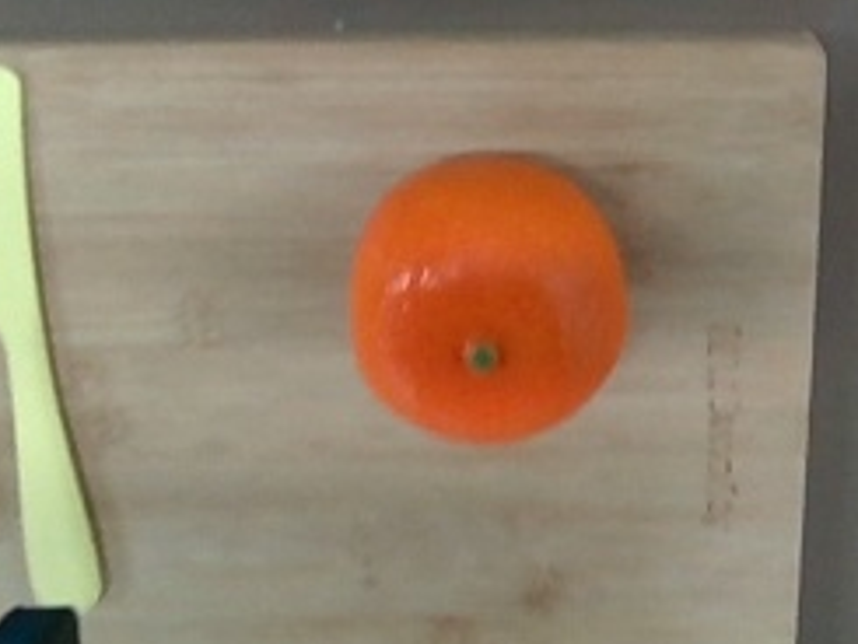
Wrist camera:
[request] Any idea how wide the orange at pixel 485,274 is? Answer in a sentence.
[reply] The real width of the orange at pixel 485,274 is roughly 71 millimeters.
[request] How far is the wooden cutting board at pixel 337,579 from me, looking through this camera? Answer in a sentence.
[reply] The wooden cutting board at pixel 337,579 sits 424 millimeters from the camera.
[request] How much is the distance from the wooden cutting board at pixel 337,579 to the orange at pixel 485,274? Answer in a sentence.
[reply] From the wooden cutting board at pixel 337,579 to the orange at pixel 485,274 it is 146 millimeters.
